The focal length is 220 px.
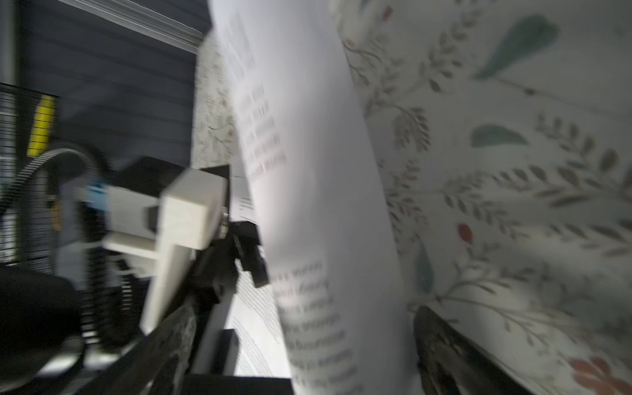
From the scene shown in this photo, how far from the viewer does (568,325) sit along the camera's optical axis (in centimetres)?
9.1

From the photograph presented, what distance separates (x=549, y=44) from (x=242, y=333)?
413 millimetres

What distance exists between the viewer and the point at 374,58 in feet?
0.555

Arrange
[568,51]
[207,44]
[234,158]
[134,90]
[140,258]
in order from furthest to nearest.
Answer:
[134,90]
[207,44]
[234,158]
[140,258]
[568,51]

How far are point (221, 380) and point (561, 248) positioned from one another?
16.1 centimetres

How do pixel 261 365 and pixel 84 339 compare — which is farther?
pixel 261 365

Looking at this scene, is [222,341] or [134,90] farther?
[134,90]

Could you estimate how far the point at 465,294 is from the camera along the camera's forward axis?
11.8cm

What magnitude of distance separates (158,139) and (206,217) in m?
0.696

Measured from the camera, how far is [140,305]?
0.468ft

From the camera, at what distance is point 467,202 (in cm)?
11.9

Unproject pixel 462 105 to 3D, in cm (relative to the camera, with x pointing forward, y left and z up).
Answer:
(12.2, -8.7, 4.5)

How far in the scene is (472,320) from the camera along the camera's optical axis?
116 millimetres

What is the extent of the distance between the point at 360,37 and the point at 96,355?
0.917 feet

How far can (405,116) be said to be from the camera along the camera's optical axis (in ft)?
0.487

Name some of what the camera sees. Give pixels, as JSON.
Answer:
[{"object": "sheet", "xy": [318, 222]}]

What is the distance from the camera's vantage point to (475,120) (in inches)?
4.62

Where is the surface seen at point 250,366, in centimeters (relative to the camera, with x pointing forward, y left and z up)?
(31.7, 7.9, -23.3)
